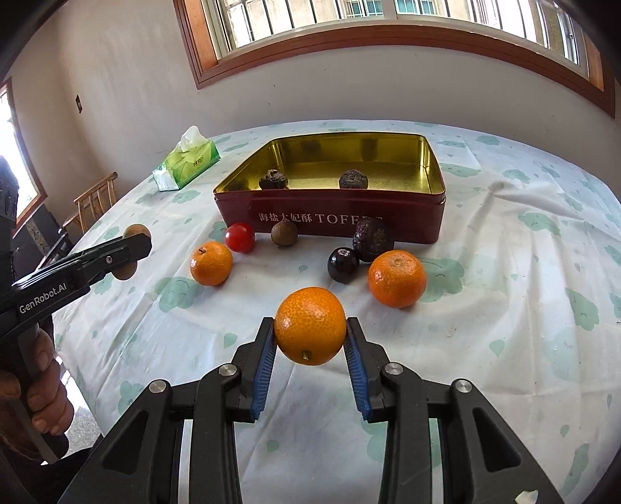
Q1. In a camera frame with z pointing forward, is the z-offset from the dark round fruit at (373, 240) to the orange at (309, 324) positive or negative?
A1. Negative.

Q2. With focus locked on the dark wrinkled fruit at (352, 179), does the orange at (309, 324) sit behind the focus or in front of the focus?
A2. In front of the focus.

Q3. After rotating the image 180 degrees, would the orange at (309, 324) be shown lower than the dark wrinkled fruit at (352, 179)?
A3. No.

